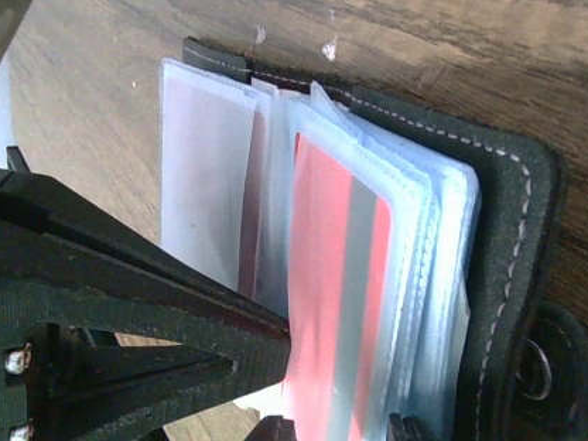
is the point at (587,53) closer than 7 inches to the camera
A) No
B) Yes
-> B
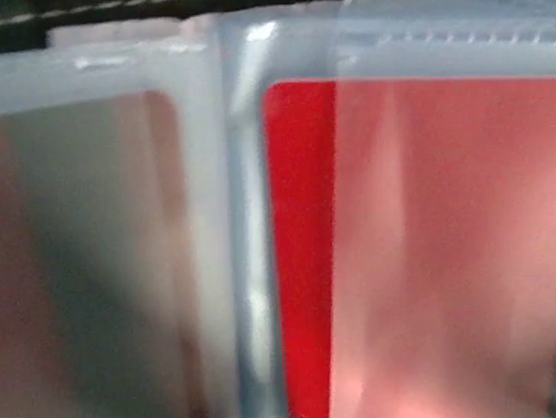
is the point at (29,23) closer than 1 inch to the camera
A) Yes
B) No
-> B
